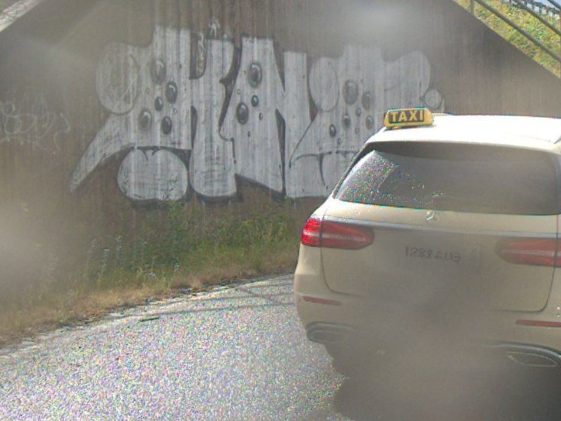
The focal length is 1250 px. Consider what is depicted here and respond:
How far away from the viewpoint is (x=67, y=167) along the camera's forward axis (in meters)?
12.2

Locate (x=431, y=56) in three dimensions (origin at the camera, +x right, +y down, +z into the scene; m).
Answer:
(2.14, -2.07, 17.60)

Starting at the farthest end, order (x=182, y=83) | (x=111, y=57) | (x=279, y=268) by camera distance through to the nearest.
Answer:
(x=182, y=83)
(x=111, y=57)
(x=279, y=268)

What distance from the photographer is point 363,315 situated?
6.51 metres

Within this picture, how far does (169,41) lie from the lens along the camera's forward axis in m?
13.6

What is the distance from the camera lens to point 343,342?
653 cm

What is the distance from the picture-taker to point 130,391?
22.8 ft

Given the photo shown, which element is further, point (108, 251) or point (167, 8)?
point (167, 8)

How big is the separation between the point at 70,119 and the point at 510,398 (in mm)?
7071

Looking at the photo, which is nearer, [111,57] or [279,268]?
[279,268]

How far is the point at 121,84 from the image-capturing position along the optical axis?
13.0 metres

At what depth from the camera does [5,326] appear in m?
8.66

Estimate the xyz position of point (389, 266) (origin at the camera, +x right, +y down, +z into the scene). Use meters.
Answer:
(0.56, 0.28, 6.47)

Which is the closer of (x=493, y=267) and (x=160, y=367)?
(x=493, y=267)

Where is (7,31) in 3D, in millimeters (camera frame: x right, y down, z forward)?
(-2549, -1592, 11663)

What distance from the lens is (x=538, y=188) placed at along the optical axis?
20.7ft

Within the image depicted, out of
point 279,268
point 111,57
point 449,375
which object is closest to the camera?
point 449,375

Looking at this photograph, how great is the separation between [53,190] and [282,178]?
154 inches

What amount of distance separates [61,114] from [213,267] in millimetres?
2270

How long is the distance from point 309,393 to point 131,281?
4.14 m

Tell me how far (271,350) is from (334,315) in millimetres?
1605

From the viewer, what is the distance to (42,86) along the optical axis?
12006 mm

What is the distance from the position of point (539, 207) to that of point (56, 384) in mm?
2816
